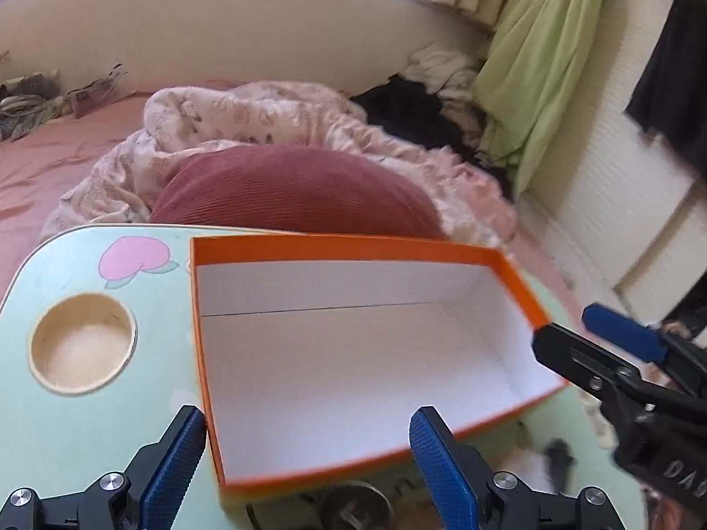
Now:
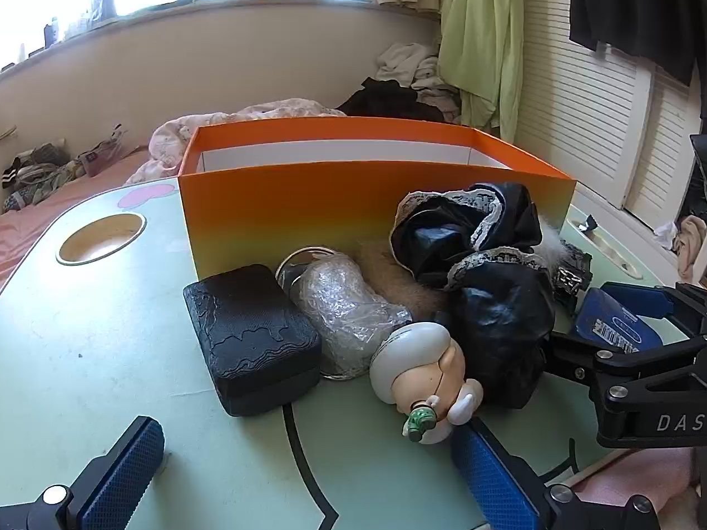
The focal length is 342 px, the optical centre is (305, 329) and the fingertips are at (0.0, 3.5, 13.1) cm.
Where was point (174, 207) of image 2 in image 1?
[169, 306]
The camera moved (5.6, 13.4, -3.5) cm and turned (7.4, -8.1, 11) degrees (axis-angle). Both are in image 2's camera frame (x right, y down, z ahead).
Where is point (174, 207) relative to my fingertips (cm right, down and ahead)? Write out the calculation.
In image 1: (169, 306)
Lens distortion: too large to triangulate
Estimated depth ≈ 27.4 cm
Right of the camera ≈ -11.6 cm
Down from the camera ≈ -10.8 cm
Offset = (right, down, depth) − fingertips = (-11.6, -10.8, 27.4) − (0.0, 3.5, 13.1) = (-11.6, -14.3, 14.3) cm
If I closed now, would that point be between the fingertips? no
